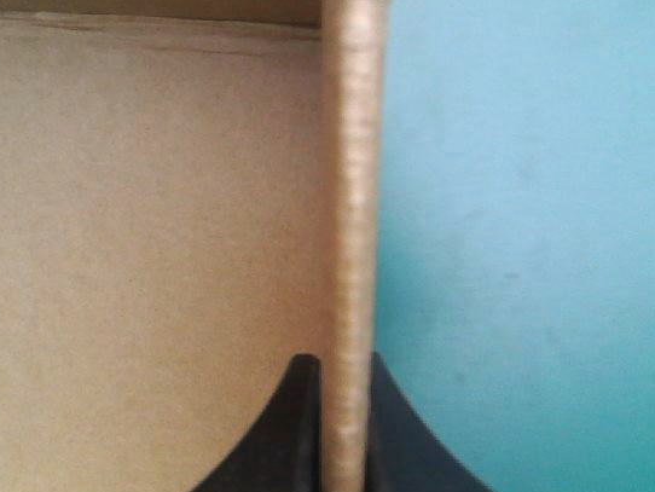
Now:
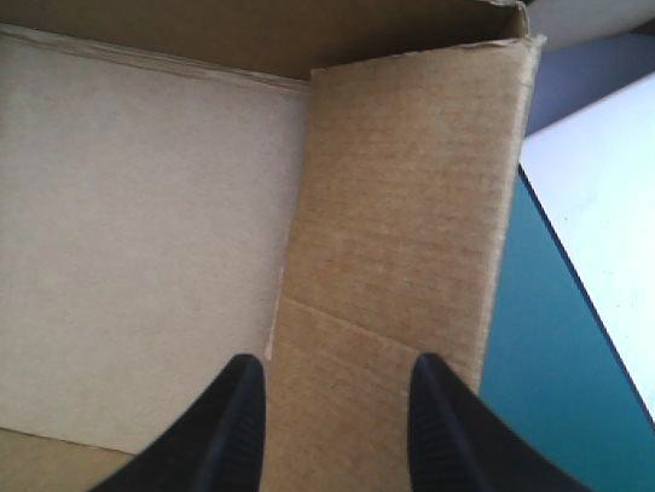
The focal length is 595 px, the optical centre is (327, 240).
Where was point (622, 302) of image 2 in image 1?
out of view
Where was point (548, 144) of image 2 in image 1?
out of view
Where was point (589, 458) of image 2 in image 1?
out of view
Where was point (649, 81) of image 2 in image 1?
out of view
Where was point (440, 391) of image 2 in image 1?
on the gripper
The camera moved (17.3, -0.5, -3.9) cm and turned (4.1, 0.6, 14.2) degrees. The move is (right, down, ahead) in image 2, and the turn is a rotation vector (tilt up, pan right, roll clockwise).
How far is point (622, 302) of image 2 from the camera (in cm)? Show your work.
In image 1: out of view, so can't triangulate
Depth by eye ≈ 27.2 cm
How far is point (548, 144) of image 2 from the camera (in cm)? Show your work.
In image 1: out of view, so can't triangulate
Depth by eye ≈ 27.1 cm
